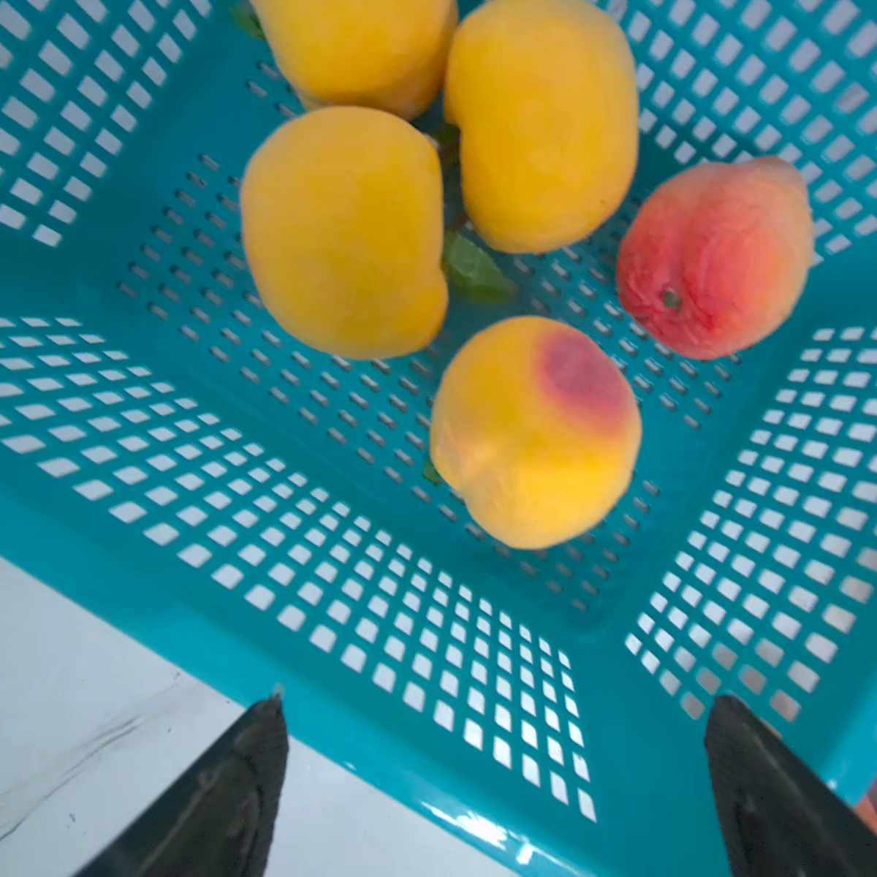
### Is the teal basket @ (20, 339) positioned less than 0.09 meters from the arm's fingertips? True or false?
False

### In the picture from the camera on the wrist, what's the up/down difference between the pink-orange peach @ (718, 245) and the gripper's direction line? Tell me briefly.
0.068 meters up in the wrist view.

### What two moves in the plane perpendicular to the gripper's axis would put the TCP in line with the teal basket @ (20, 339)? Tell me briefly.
Shift 0.159 meters left and 0.041 meters up.

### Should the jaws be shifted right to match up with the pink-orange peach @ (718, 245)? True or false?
True

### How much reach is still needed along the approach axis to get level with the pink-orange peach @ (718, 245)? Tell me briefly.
It's 0.113 meters.

